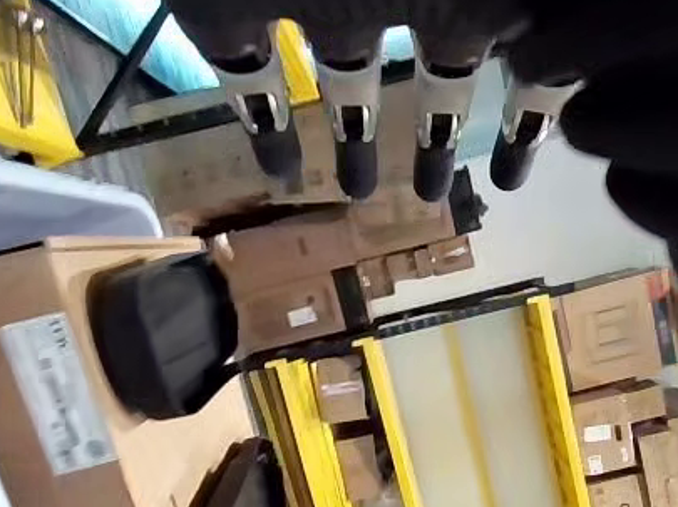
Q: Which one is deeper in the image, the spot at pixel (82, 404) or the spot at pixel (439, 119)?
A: the spot at pixel (82, 404)
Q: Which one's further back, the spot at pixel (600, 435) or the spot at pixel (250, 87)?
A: the spot at pixel (600, 435)
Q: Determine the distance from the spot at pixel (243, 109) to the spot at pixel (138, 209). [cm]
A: ~47.7 cm
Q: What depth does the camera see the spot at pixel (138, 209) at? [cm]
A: ~60.5 cm
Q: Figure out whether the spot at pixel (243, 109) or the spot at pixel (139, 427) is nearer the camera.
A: the spot at pixel (243, 109)
